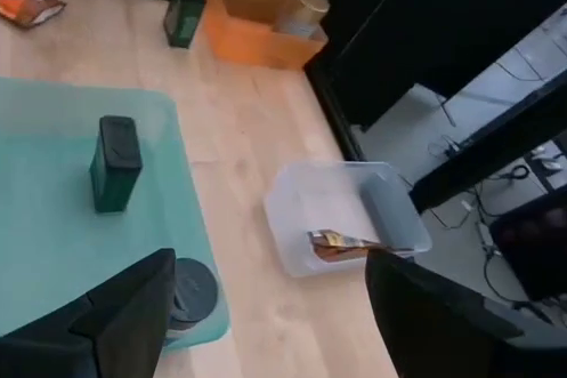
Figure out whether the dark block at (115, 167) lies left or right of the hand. left
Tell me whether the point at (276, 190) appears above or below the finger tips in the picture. above
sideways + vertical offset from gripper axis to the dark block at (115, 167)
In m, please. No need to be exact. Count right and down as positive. -0.11, 0.03
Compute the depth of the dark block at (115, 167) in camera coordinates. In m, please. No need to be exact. 0.30
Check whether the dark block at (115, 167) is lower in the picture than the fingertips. no
